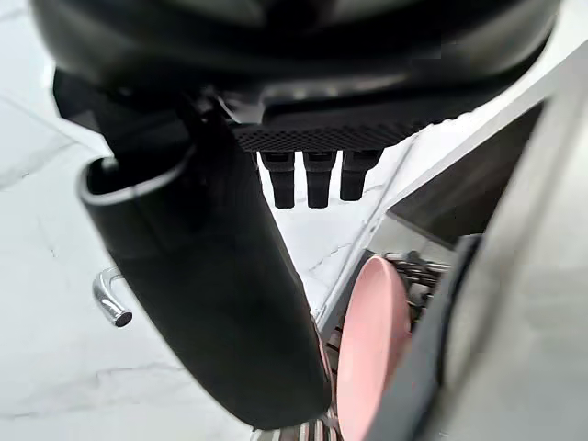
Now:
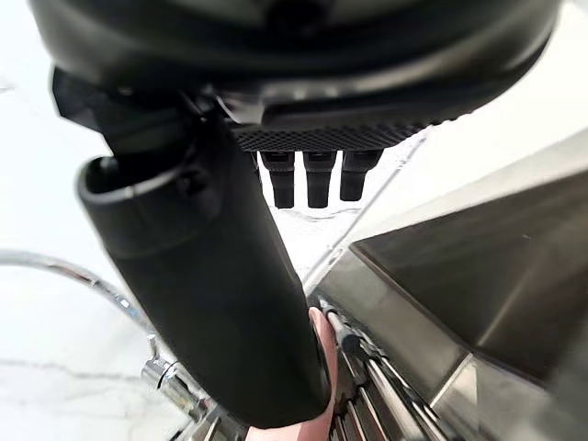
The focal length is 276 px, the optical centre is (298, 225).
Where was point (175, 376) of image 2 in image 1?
hidden
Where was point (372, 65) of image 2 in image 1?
on the gripper
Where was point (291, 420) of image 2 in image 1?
on the gripper
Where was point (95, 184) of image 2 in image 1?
on the gripper
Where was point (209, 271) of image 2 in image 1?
on the gripper
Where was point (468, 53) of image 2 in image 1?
on the gripper
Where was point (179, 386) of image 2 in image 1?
hidden
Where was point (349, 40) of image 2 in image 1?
on the gripper
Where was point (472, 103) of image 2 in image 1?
on the gripper
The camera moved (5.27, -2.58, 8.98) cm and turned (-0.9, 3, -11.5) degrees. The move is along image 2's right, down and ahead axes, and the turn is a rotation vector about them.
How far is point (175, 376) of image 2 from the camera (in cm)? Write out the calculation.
Match in image 1: hidden, so can't triangulate
Depth ~ 34.1 cm
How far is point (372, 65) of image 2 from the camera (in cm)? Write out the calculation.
Match in image 1: it moves with the camera, so can't triangulate
Depth ~ 4.3 cm
